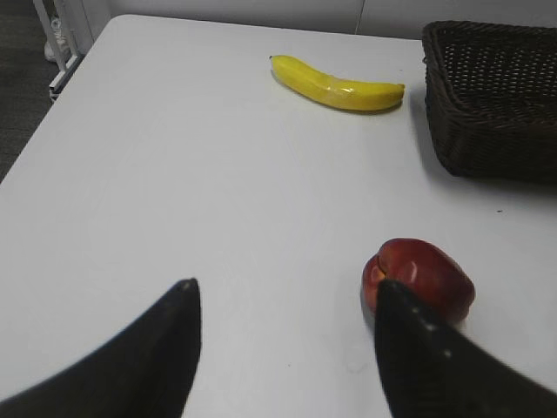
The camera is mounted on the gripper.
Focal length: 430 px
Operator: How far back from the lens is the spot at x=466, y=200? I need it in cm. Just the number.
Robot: 47
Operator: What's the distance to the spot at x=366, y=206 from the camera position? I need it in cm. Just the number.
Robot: 45
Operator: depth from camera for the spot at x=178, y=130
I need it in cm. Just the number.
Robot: 52
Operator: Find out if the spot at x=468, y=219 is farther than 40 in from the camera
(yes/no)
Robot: no
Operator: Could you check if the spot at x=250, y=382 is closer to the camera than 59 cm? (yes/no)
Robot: yes
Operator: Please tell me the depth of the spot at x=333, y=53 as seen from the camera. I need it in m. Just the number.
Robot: 0.65
